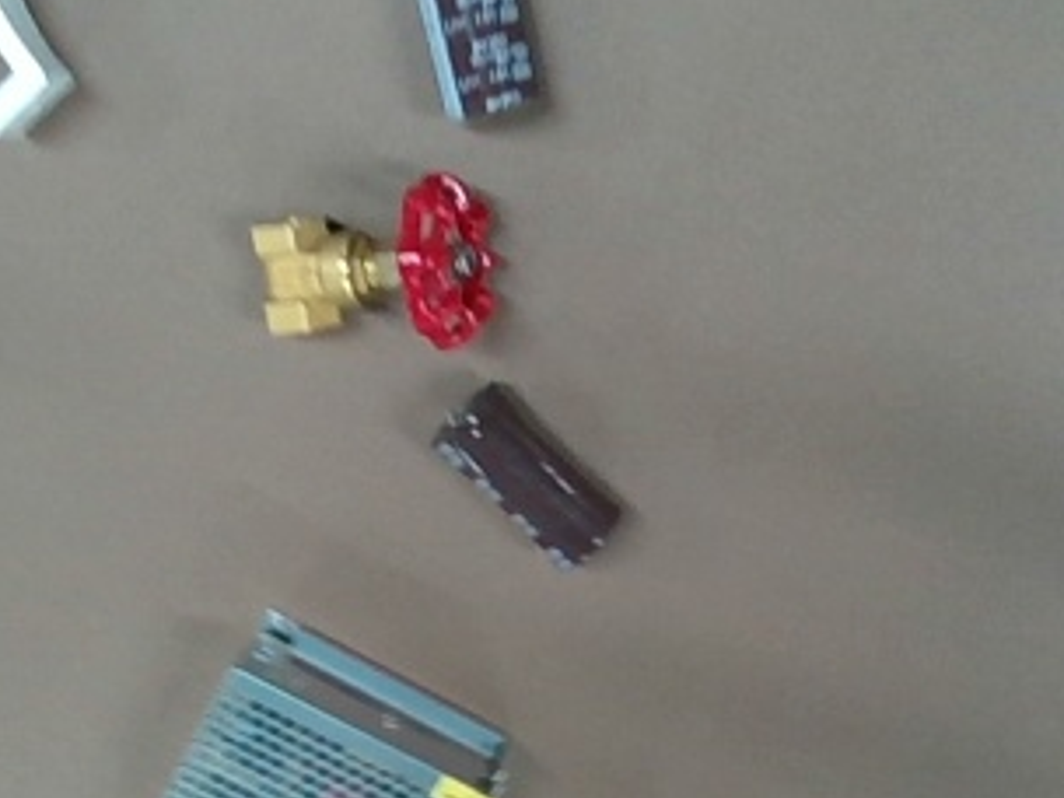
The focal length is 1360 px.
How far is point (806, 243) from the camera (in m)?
0.430
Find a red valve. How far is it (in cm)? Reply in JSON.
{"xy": [446, 264], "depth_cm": 40.1}
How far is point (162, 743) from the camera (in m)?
0.506
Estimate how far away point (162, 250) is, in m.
0.445
